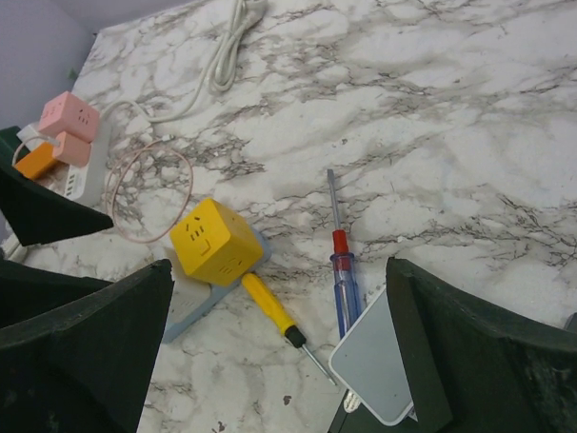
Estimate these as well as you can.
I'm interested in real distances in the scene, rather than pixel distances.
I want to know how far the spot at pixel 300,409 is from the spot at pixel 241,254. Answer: 155 millimetres.
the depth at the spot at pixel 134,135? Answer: 621 millimetres.
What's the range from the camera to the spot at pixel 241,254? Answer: 363 millimetres.
